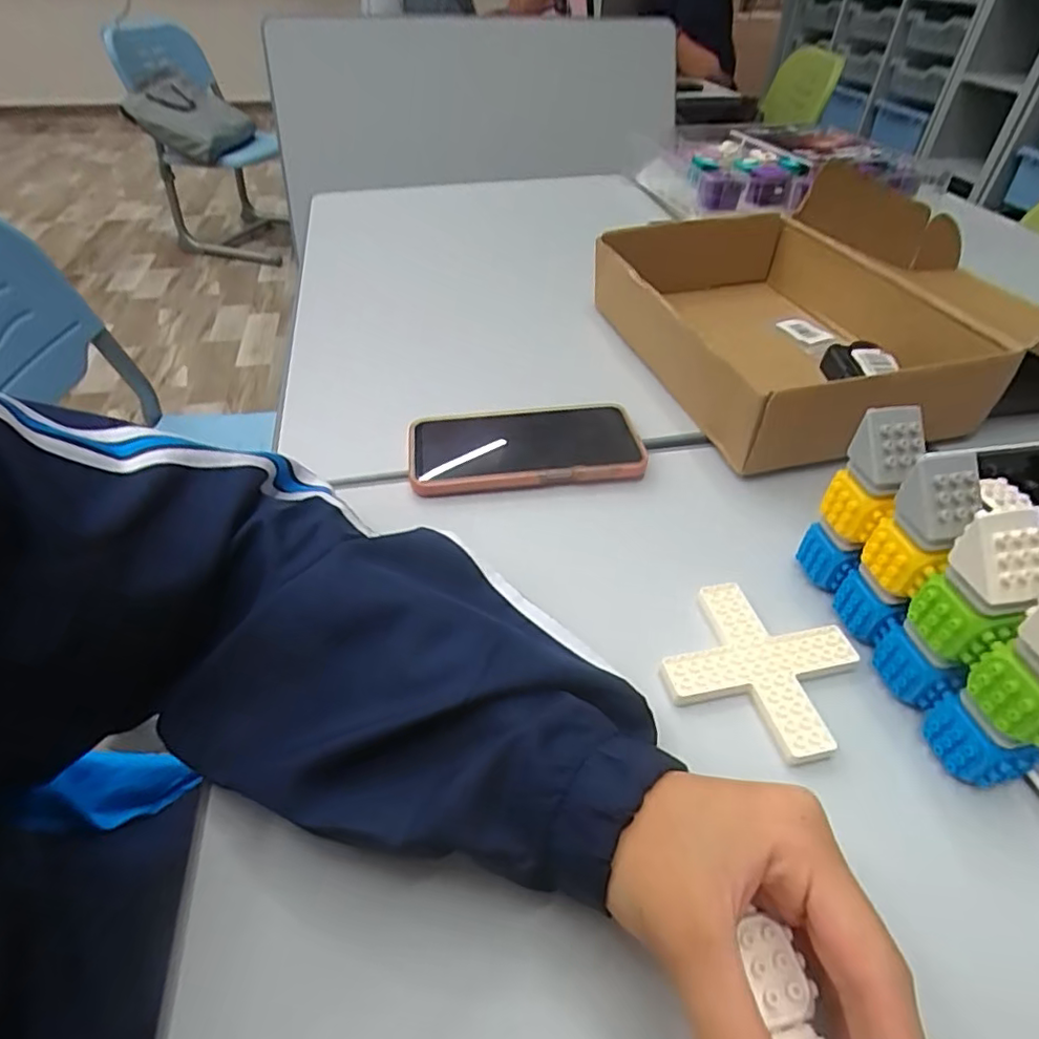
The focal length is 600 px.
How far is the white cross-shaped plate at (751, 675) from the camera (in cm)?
31.5
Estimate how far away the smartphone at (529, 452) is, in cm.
44.3
